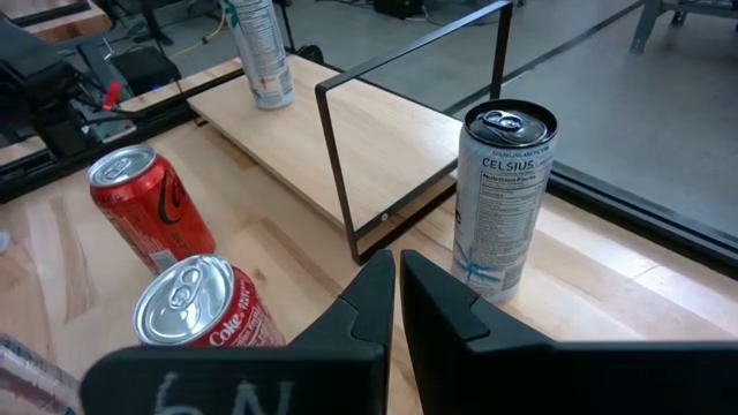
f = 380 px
**Question:** If I stand where the camera is, which way do I move my hand to go from the pale can near (x=509, y=130) to the red cola can near (x=201, y=309), right or left?
**Answer:** left

**Question:** Would moving the gripper rightward in the image take it from the pale can near (x=509, y=130) toward the red cola can near (x=201, y=309)?
**Answer:** no

